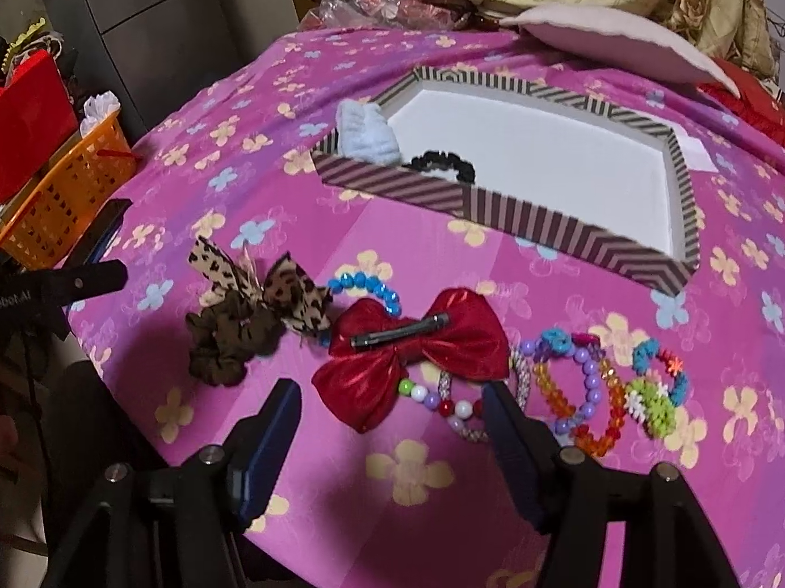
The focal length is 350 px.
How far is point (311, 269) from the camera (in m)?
0.260
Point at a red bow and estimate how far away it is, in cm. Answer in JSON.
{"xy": [357, 385], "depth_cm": 18.3}
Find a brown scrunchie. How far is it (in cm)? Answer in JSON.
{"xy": [231, 331], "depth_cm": 20.5}
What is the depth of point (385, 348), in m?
0.187
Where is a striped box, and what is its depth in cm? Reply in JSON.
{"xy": [521, 219], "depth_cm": 22.8}
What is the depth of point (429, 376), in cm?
19.9
